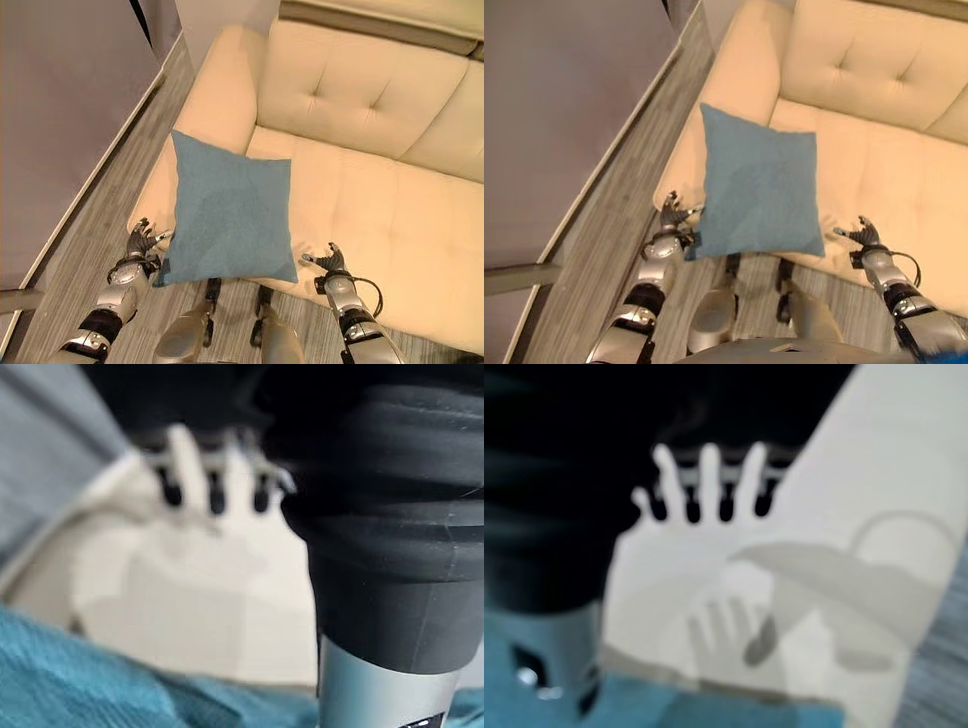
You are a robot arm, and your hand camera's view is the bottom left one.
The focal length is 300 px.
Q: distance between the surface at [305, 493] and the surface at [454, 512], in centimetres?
3.0 cm
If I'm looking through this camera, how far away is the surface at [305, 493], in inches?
2.8 in
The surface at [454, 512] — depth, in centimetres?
6.0 cm
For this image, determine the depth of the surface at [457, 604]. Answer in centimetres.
6.6 cm
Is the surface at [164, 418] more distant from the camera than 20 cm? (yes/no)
No
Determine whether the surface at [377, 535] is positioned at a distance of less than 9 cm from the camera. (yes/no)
Yes
